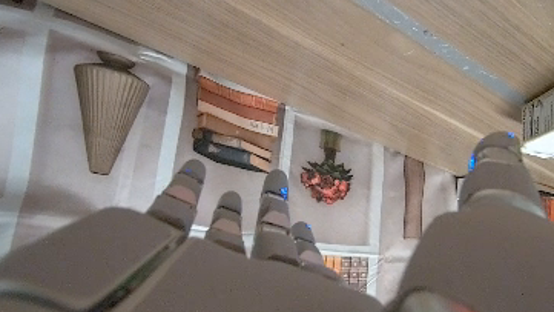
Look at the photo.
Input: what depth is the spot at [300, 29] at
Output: 353mm
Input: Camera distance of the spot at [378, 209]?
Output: 593mm
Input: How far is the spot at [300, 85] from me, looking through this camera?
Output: 469mm
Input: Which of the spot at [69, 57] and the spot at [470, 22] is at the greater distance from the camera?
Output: The spot at [69, 57]
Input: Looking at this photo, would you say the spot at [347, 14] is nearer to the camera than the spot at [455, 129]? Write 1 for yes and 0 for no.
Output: 1
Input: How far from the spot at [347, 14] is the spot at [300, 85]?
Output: 164mm
